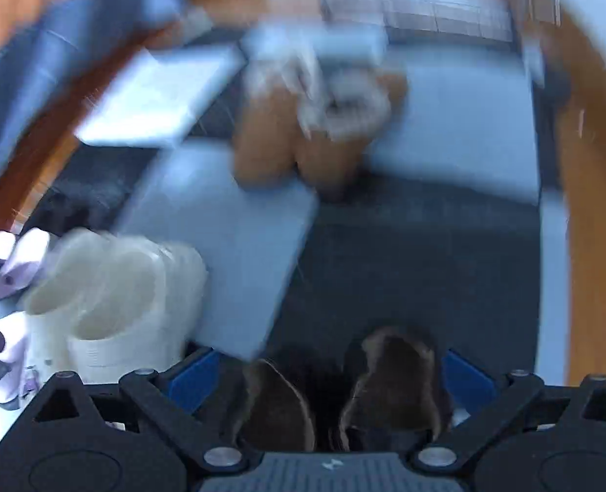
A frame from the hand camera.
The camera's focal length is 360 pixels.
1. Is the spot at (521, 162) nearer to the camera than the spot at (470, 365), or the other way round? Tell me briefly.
The spot at (470, 365) is closest.
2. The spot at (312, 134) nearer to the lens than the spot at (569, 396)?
No
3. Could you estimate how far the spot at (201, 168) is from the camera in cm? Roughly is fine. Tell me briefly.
That's 48 centimeters.
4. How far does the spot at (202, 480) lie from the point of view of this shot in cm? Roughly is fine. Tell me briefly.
Close to 5 centimeters.
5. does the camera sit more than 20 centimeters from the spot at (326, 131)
Yes
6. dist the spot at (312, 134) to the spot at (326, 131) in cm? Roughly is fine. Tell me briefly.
Just about 2 centimeters.
